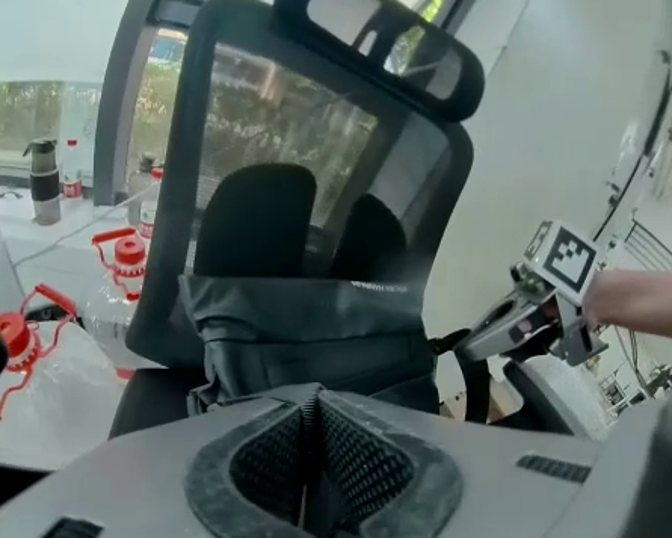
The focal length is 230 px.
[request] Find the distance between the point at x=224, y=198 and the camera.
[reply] 23.8 cm.
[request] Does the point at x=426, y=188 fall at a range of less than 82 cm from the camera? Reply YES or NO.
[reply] YES.
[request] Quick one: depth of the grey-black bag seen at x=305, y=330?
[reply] 21.9 cm.
